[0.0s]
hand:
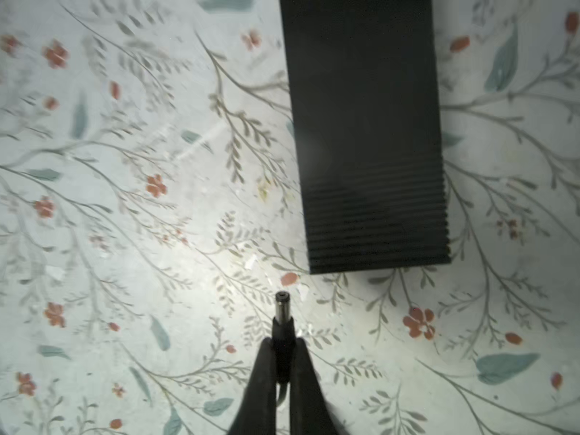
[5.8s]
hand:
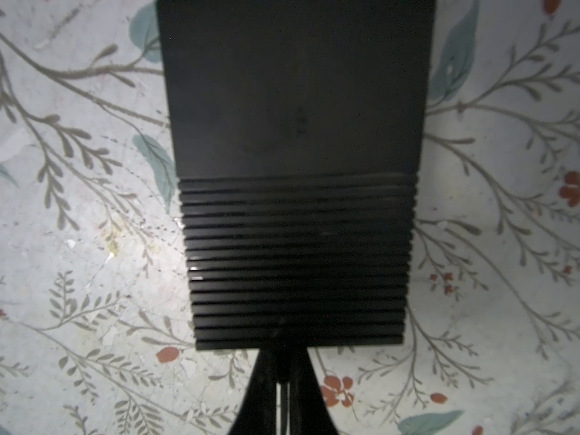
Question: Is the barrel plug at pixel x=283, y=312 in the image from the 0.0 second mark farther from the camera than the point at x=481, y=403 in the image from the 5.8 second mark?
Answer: no

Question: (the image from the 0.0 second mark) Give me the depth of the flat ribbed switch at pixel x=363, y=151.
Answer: 4.5 inches

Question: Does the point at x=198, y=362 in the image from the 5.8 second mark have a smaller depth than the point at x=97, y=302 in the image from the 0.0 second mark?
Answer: yes

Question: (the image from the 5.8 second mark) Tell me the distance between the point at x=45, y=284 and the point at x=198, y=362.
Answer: 2.8 inches

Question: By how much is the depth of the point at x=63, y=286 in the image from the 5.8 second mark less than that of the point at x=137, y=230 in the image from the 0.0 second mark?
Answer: 2.4 inches

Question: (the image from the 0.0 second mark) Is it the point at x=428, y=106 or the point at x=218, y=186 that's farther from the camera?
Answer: the point at x=218, y=186

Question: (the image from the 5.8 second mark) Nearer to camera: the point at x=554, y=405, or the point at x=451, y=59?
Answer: the point at x=451, y=59

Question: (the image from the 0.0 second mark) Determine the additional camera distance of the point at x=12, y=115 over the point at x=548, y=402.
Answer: 0.8 inches

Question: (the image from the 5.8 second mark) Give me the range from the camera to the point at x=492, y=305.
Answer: 4.3 inches

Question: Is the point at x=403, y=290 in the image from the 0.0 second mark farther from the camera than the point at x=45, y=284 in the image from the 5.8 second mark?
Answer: yes

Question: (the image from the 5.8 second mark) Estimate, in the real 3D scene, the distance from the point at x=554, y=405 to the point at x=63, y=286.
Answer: 9.1 inches

